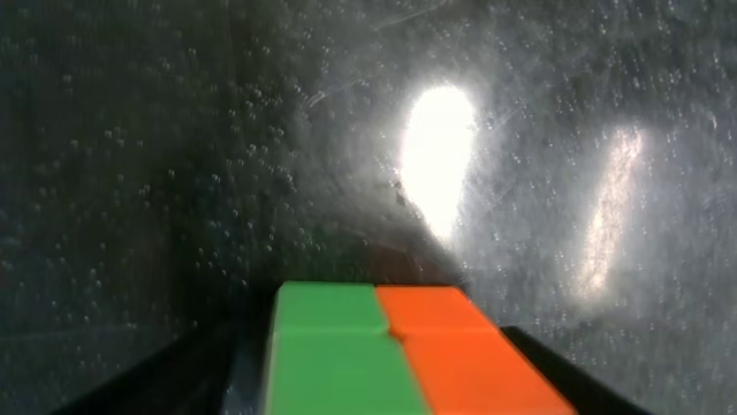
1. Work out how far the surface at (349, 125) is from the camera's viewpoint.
0.098 m
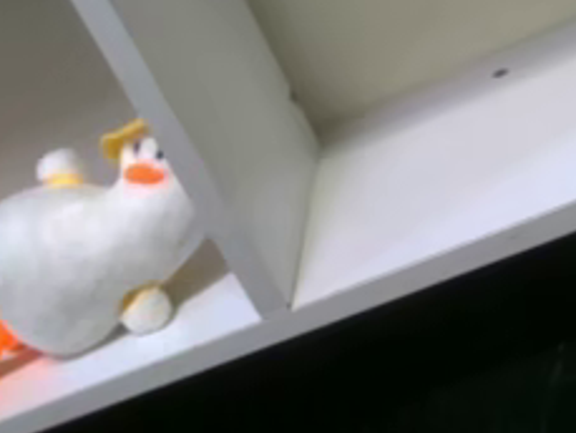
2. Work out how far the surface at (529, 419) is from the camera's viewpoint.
0.339 m
